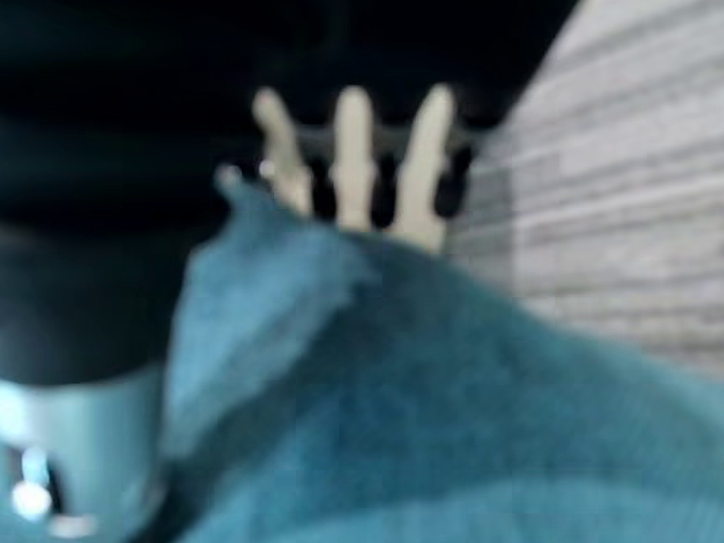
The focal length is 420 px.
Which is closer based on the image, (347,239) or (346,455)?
(346,455)

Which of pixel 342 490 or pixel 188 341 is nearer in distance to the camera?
pixel 342 490

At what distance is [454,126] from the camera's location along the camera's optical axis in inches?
4.33

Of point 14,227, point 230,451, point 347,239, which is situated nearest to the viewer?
point 14,227

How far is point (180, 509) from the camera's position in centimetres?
6.3

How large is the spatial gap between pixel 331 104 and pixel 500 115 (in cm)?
3.8

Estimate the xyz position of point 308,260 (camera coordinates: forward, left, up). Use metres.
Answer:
(0.095, 0.012, 0.002)

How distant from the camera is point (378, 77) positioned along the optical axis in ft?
0.264

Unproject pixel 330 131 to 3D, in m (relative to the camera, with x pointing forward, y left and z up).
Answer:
(0.121, 0.009, 0.039)

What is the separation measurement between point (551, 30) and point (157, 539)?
4.02 inches

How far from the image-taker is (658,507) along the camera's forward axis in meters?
0.056

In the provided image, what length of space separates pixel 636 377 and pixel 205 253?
0.308ft

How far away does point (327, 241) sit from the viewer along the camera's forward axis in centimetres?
9.9

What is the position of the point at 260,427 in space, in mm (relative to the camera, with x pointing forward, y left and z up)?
(69, 17, -26)

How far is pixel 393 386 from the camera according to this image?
7.1 centimetres

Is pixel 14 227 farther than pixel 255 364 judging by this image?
No

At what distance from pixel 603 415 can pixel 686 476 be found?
0.51 inches

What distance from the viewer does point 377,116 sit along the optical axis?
0.104 metres

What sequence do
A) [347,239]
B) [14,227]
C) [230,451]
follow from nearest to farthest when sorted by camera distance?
[14,227], [230,451], [347,239]

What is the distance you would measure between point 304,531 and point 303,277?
4.9 cm

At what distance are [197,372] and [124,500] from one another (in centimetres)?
2.4

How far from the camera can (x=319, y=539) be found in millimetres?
55

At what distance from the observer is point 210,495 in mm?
63
